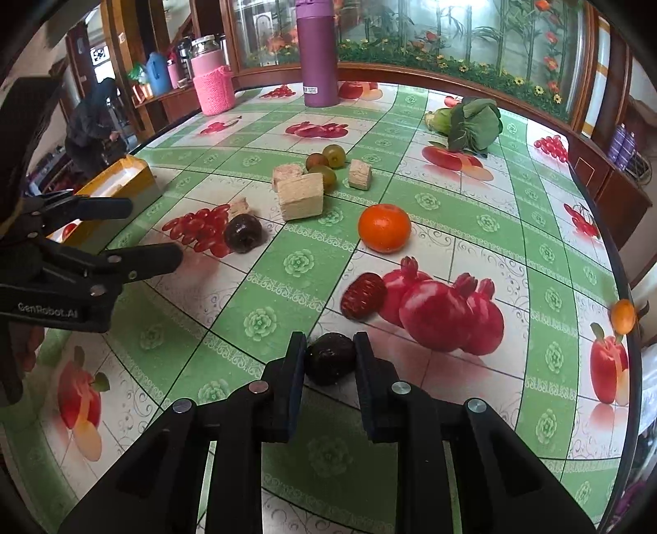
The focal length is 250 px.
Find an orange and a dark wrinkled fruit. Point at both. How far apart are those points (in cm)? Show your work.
Orange: at (384, 225), depth: about 15.1 cm
Dark wrinkled fruit: at (329, 360), depth: about 10.7 cm
Gap in the image plane: about 7.6 cm
Depth gap = 15.1 - 10.7 = 4.4 cm
Distance = sqrt(gap in the image plane^2 + depth gap^2) = sqrt(7.6^2 + 4.4^2) = 8.8 cm
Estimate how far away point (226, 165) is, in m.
0.259
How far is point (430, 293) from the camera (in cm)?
14.8
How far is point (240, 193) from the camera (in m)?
0.219
